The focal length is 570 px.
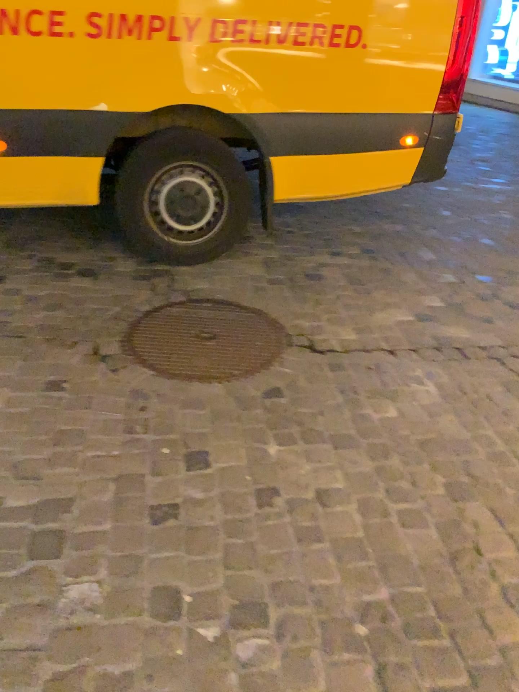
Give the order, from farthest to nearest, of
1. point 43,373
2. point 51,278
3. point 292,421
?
point 51,278 → point 43,373 → point 292,421

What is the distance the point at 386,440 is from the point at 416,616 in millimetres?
671

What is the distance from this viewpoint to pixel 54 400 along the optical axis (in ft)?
6.76

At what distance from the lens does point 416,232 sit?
12.5ft

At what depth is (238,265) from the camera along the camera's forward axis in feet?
10.5

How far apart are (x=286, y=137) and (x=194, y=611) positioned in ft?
7.91

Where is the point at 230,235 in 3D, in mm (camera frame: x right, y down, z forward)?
(-158, -571, 3170)

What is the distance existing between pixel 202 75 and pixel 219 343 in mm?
1246

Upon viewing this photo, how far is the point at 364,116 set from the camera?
2982mm

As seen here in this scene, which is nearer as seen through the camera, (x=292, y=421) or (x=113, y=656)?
(x=113, y=656)

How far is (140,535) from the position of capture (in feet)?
5.08

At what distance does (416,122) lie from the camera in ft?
10.1

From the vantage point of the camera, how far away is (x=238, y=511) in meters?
1.65

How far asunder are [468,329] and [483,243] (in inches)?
49.7

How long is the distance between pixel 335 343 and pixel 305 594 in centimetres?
131

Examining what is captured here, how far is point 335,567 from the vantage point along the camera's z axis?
149 cm

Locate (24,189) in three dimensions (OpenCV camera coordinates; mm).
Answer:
(-1117, -712, 2736)

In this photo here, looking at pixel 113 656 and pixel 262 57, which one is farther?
pixel 262 57

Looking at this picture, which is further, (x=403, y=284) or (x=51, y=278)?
(x=403, y=284)

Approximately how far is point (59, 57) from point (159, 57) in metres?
0.43

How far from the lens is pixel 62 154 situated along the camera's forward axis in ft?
8.77

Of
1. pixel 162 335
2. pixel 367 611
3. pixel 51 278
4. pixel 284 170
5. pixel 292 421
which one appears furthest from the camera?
pixel 284 170

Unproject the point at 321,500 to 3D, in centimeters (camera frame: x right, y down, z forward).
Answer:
(19, 48, 170)
